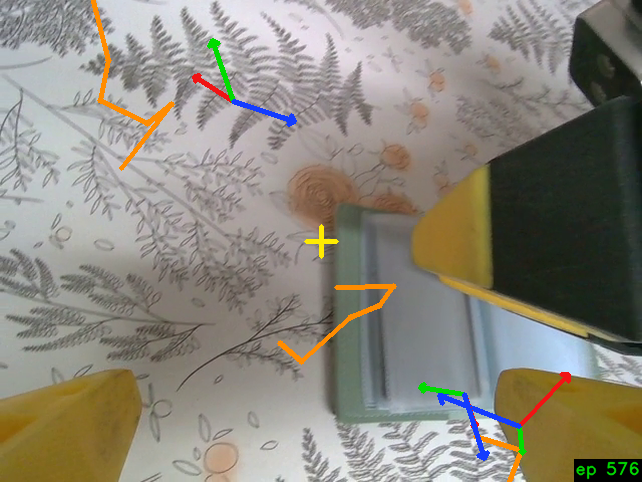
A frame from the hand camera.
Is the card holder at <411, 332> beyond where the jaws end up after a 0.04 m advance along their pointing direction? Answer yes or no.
yes
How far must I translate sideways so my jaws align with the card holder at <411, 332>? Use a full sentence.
Seen from the wrist camera, the card holder at <411, 332> is offset from the fingertips by 0.040 m right.
